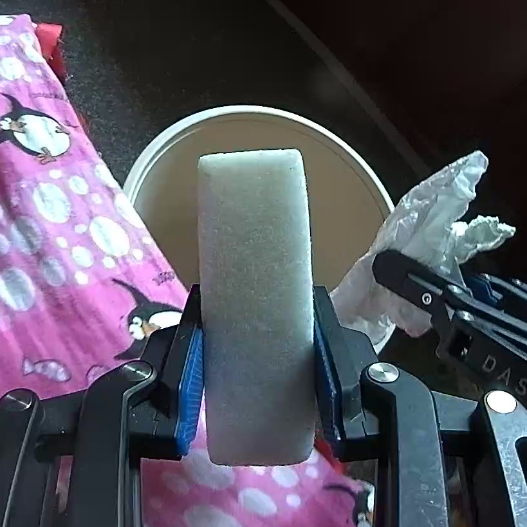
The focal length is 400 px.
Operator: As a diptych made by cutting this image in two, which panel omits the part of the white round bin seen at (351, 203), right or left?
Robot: left
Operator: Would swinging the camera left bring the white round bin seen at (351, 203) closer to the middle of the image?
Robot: no
